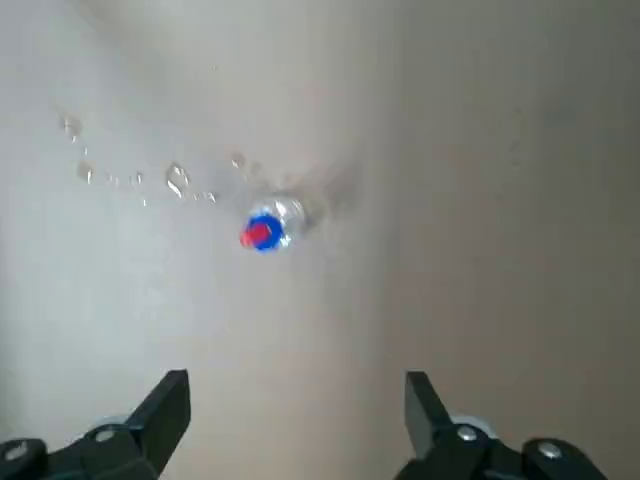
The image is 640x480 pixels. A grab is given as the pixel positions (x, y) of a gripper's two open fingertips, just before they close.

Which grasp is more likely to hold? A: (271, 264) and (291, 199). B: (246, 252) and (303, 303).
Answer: A

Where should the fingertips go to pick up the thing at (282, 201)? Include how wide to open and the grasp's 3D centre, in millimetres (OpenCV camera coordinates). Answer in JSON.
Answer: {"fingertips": [[254, 199], [289, 250]], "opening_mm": 61, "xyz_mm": [-49, -16, 387]}

